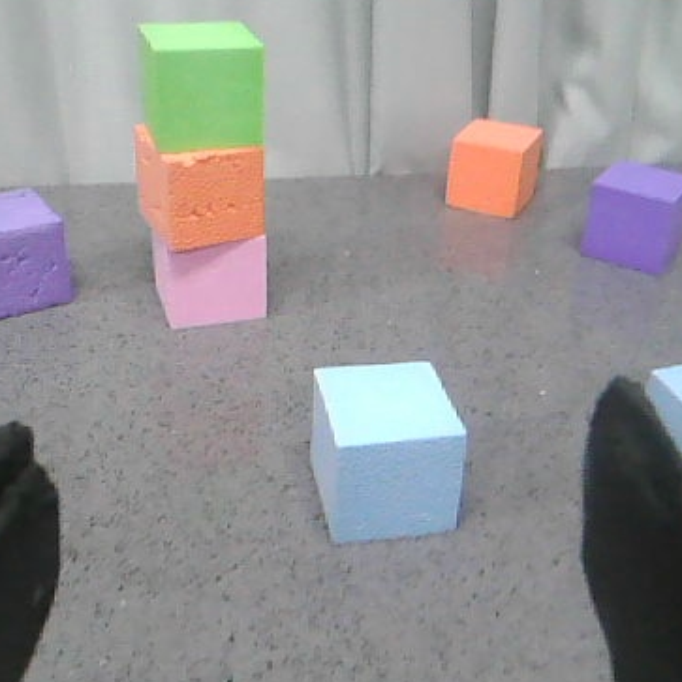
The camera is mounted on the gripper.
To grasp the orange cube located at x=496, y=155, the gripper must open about 7.6 cm.
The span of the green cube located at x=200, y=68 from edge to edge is 6.6 cm.
